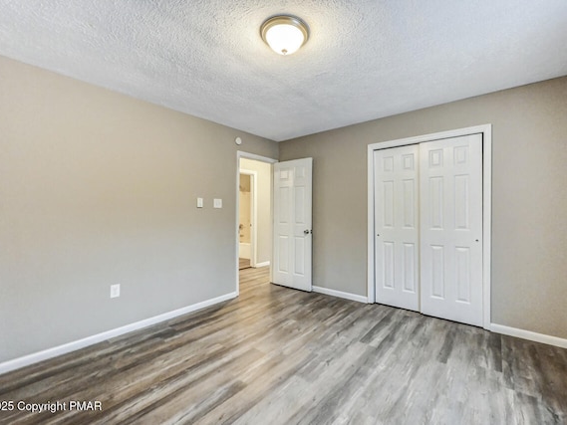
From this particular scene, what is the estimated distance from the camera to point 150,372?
2.07 meters

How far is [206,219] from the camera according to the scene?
3.51 metres

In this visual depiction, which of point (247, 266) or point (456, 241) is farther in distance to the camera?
point (247, 266)

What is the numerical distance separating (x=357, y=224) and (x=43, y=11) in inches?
135

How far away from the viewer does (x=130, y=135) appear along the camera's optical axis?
2.84 m

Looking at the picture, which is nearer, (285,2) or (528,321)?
(285,2)

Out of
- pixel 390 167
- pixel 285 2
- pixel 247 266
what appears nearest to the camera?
pixel 285 2

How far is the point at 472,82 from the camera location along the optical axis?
241cm

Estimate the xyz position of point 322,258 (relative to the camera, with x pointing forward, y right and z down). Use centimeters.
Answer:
(398, 60, 69)

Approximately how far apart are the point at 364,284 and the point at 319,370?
1728 mm

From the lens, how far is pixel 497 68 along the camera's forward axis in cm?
217

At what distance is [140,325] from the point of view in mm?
2880

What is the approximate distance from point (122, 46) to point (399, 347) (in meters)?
3.32

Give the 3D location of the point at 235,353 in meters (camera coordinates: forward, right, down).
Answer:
(2.31, -0.40, 1.22)

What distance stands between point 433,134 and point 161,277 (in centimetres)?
349

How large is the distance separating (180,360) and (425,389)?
187cm

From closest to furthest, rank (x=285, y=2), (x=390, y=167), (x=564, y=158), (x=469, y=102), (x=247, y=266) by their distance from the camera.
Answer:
(x=285, y=2)
(x=564, y=158)
(x=469, y=102)
(x=390, y=167)
(x=247, y=266)

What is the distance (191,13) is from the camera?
1677 mm

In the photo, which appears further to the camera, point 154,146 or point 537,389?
point 154,146

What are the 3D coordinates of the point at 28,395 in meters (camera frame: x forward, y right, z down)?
(1.86, -1.69, 1.22)

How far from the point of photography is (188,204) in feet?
10.9

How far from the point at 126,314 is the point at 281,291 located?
81.2 inches

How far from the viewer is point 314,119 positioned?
3478mm
